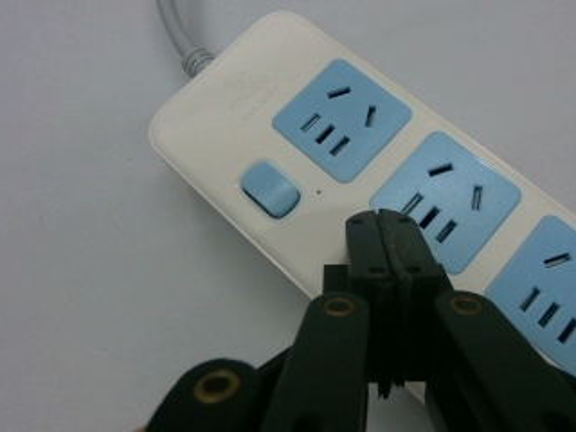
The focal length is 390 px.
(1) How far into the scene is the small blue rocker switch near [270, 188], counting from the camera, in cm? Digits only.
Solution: 11.9
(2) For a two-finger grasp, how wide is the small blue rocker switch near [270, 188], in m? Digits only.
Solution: 0.012
